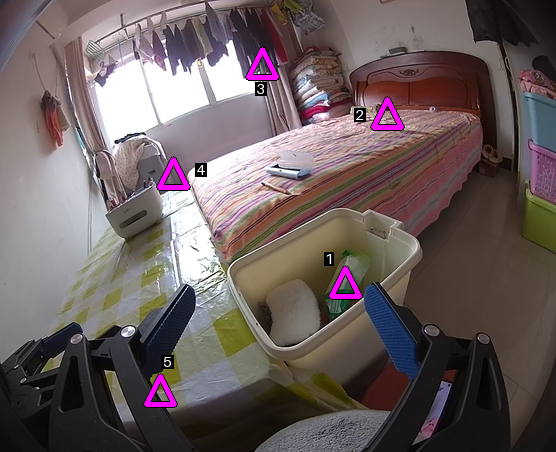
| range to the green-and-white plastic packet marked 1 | 0.274m |
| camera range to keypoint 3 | 2.080m |
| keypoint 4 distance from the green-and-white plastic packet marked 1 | 2.788m |
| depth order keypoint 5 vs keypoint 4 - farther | keypoint 4 |
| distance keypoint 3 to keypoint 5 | 2.939m |
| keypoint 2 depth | 1.493m |
